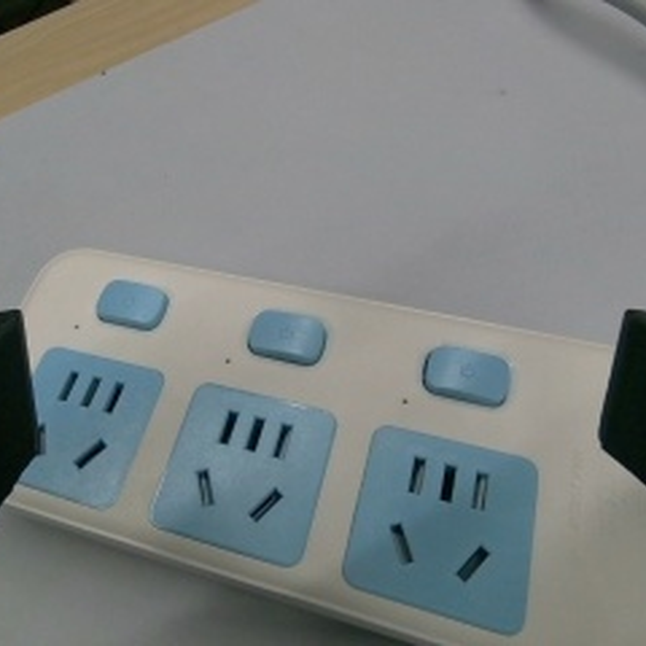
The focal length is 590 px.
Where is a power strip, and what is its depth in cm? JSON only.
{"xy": [324, 445], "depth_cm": 12.7}
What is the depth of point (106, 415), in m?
0.138
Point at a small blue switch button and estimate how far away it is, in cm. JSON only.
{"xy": [289, 335], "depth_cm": 14.1}
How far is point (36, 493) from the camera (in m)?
0.131
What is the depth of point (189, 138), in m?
0.225
